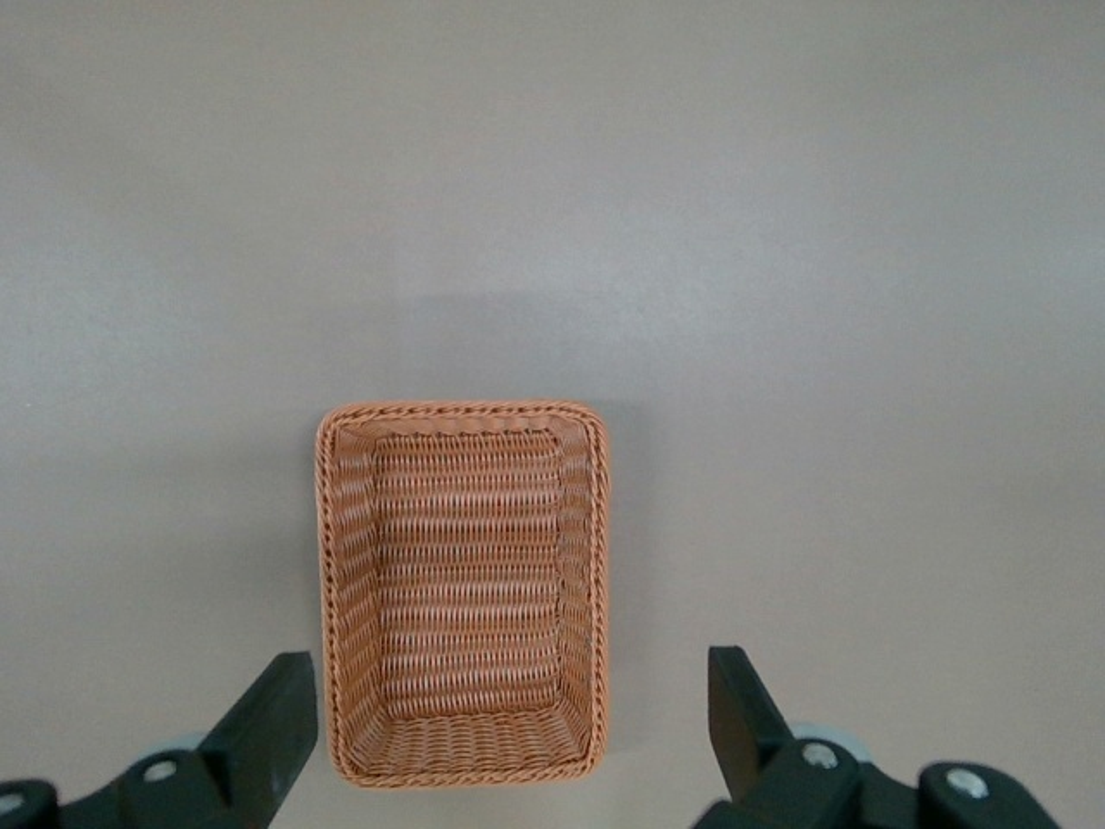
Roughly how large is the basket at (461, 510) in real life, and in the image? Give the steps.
True size ≈ 34.1 cm
Edges: (461, 404), (466, 785)
Size in the image = √((466 − 461)² + (785 − 404)²) = 381 px
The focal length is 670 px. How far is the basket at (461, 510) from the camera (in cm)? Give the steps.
Distance = focal length × true size / size in the image = 670 × 34.1 / 381 = 60.0 cm
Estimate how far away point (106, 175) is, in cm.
58.0
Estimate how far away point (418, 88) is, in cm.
58.5
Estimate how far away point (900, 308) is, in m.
0.624
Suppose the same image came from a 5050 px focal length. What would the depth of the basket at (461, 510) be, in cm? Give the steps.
Distance = focal length × true size / size in the image = 5050 × 34.1 / 381 = 452.0 cm
